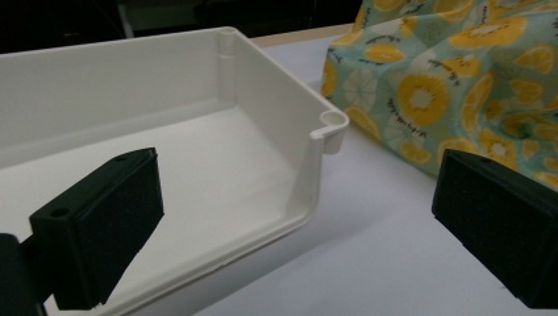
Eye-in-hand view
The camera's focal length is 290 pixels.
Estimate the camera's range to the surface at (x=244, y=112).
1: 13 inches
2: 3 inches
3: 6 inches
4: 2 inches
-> 1
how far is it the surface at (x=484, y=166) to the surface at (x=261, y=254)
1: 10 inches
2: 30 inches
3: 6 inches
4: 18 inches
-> 3
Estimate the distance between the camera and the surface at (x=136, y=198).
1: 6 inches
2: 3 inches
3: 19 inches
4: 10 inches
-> 2
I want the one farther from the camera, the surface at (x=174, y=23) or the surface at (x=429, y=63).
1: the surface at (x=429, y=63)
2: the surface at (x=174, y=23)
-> 2
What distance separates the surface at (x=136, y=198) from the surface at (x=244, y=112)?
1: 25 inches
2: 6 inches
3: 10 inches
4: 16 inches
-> 3
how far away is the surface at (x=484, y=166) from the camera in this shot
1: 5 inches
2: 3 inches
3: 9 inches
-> 2
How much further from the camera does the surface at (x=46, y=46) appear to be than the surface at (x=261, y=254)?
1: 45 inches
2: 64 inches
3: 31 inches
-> 1
